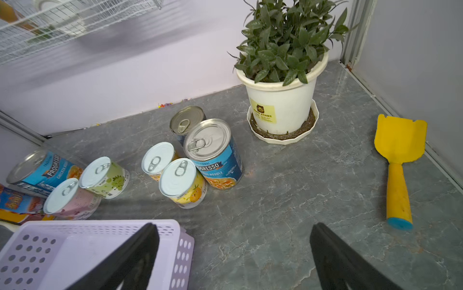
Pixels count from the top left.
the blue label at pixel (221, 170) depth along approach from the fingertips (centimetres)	17
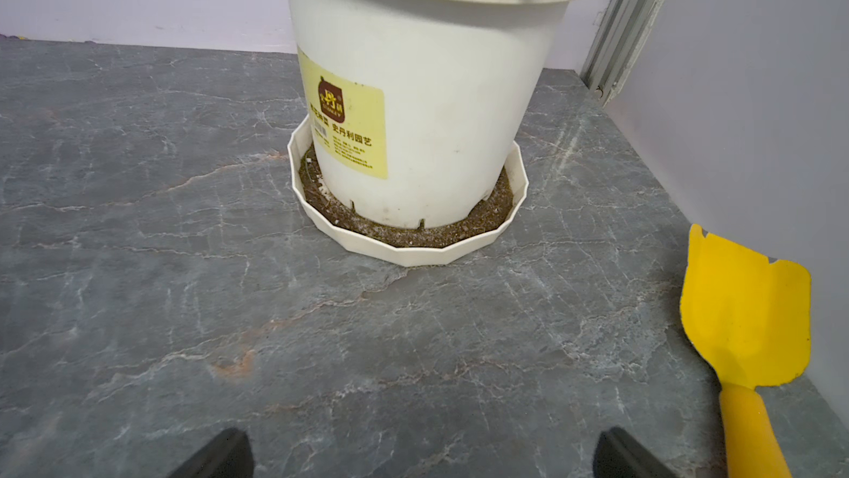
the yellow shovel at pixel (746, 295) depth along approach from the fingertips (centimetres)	12
